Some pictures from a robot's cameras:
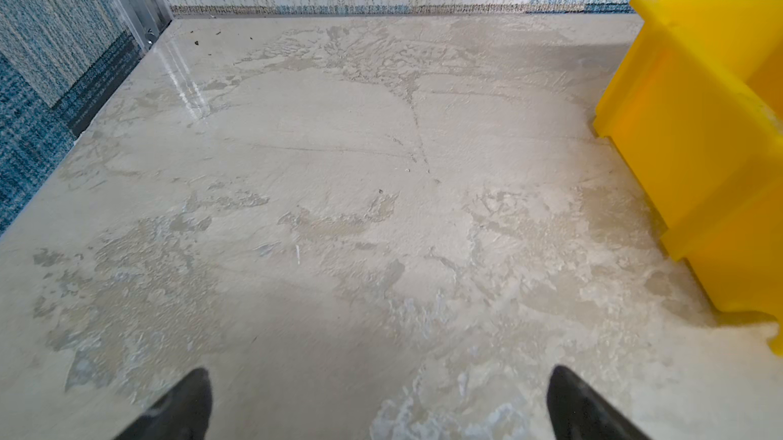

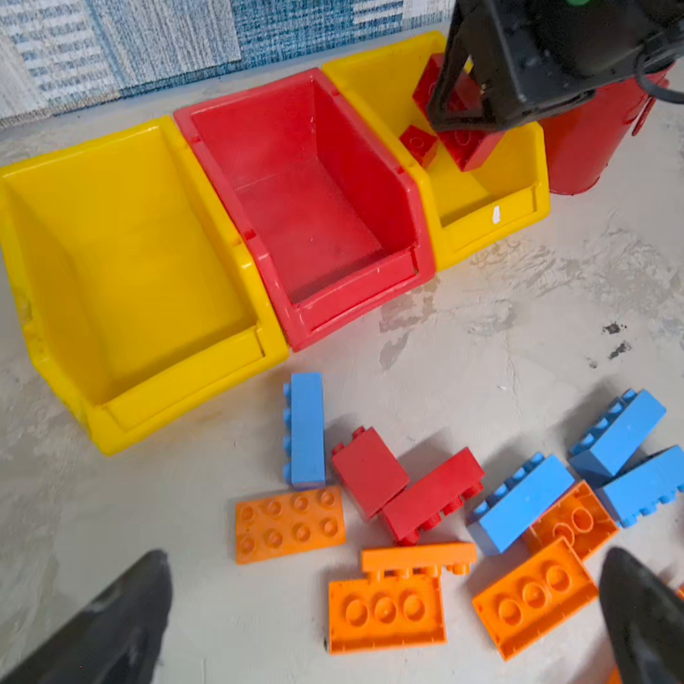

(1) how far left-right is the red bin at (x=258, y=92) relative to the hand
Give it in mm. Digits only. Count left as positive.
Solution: 90
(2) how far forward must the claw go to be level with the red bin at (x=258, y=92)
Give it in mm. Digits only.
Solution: 306
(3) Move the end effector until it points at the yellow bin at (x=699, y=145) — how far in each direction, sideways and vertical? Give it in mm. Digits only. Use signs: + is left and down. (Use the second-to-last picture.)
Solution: -158, -30
